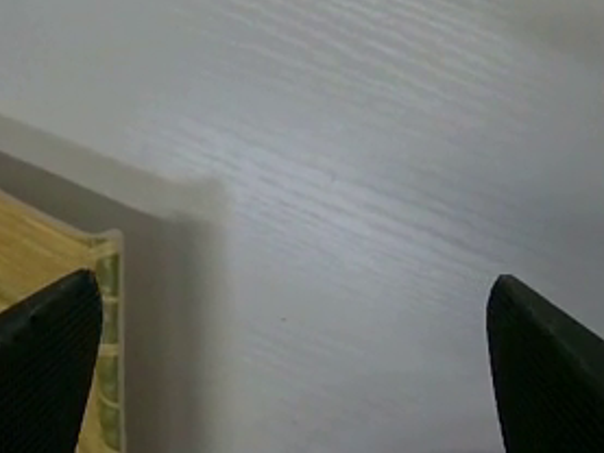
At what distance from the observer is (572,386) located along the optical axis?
0.320 ft

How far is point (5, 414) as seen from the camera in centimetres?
10.8

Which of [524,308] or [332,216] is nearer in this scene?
[524,308]

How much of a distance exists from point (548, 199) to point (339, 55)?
0.064m

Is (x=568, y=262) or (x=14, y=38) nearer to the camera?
(x=568, y=262)

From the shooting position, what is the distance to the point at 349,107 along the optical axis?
0.224 meters

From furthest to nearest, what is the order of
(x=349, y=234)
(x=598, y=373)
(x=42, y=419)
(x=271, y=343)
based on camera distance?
(x=271, y=343), (x=349, y=234), (x=42, y=419), (x=598, y=373)

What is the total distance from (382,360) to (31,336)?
0.472 ft

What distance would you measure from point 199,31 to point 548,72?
96mm

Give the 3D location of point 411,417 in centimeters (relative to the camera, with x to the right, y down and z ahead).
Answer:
(3.1, 5.5, 24.8)

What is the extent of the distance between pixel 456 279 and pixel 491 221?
0.020 meters

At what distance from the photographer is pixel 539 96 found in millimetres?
202

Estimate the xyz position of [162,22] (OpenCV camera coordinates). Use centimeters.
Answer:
(-3.9, -5.8, 24.0)

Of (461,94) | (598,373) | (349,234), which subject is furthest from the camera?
(349,234)

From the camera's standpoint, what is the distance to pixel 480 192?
21.6cm

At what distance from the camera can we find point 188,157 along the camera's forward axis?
0.825 feet

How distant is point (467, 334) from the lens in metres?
0.232

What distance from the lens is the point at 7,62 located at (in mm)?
268

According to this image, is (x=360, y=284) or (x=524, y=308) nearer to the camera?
(x=524, y=308)

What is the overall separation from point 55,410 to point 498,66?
131mm

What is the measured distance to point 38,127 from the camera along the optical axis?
0.272 metres

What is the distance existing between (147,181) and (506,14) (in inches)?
4.71

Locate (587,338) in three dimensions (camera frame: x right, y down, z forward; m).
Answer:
(0.037, 0.014, 0.111)
